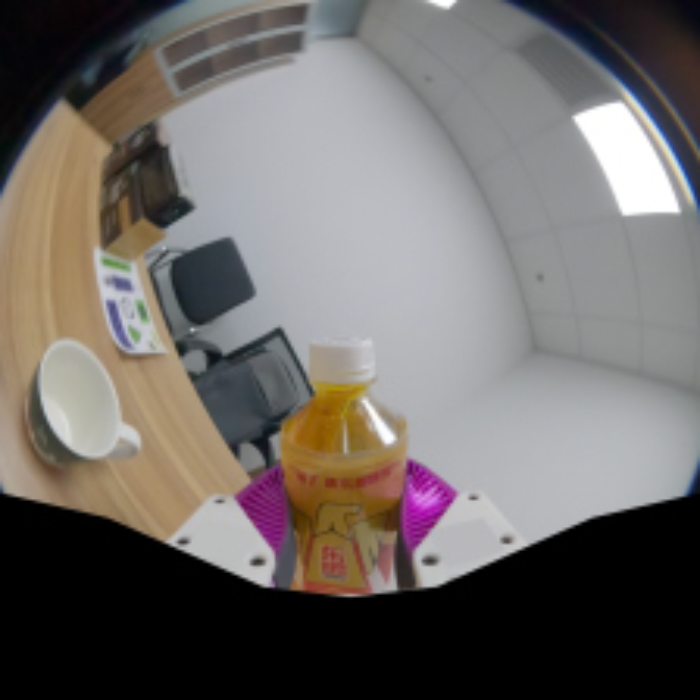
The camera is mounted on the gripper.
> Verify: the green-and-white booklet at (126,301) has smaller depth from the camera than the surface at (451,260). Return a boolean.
true
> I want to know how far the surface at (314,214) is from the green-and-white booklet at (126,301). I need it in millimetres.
1337 millimetres
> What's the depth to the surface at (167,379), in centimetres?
38.5 centimetres
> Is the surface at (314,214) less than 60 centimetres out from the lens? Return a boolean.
false
